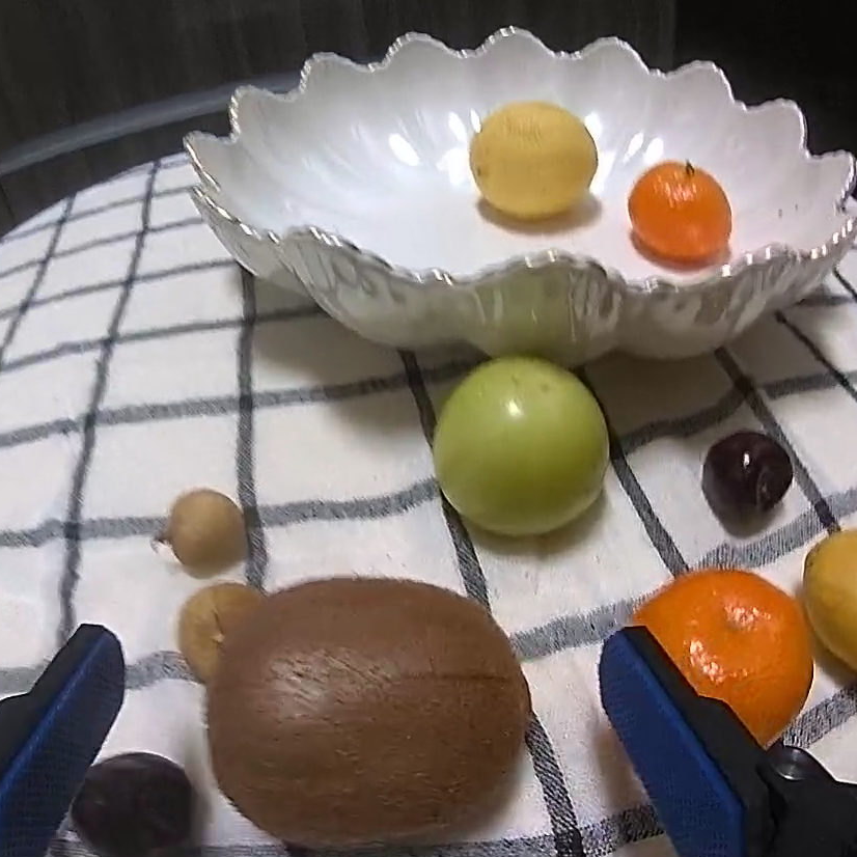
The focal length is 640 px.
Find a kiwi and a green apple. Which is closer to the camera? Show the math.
Kiwi: at (368, 711), depth ≈ 10.1 cm
Green apple: at (520, 444), depth ≈ 15.1 cm
Compare the depths: 10.1 < 15.1
Closer: kiwi
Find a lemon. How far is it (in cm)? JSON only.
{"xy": [530, 158], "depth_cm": 25.3}
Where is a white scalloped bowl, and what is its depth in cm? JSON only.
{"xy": [368, 271], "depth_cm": 16.2}
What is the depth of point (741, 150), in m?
0.252
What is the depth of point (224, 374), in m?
0.239
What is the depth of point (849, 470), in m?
0.171
